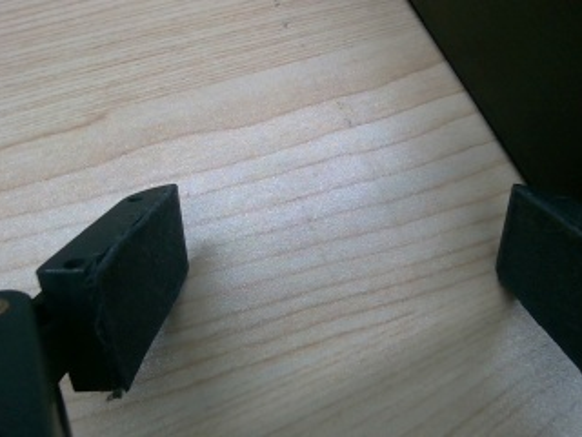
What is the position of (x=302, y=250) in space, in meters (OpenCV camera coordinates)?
(0.003, 0.008, 0.103)

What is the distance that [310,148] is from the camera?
116 mm

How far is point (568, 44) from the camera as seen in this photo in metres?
0.081

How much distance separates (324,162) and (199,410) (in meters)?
0.070

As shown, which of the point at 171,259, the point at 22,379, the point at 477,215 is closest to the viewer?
the point at 22,379

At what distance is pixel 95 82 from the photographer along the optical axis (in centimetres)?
12.9

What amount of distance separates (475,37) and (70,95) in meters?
0.124

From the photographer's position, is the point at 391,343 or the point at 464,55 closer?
the point at 391,343

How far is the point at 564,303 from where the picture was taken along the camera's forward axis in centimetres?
7.0

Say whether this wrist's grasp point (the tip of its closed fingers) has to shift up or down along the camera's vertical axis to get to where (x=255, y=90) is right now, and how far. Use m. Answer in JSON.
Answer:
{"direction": "up", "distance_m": 0.036}

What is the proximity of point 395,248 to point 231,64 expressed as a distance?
0.080 m

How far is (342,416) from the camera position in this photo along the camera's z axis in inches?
3.41

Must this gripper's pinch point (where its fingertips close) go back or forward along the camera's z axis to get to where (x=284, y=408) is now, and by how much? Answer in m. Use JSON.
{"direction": "back", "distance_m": 0.019}

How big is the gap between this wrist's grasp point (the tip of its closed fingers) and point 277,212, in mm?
16

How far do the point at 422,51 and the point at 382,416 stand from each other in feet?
0.367

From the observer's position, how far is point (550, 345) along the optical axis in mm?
90

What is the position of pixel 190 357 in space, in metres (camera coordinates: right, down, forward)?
(-0.023, 0.032, 0.094)

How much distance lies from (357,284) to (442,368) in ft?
0.091

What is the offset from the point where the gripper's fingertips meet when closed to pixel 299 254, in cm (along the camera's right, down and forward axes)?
(-1.0, 1.4, -0.4)

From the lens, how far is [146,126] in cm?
12.1

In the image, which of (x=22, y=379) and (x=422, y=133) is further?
(x=422, y=133)

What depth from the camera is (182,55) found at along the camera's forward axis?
133 mm

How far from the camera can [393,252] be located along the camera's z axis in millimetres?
102

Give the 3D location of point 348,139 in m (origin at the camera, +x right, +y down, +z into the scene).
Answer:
(0.017, -0.024, 0.117)

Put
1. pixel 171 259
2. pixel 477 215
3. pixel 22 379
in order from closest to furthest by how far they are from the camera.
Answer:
pixel 22 379 → pixel 171 259 → pixel 477 215

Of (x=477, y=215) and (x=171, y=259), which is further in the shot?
(x=477, y=215)

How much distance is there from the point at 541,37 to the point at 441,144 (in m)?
0.036
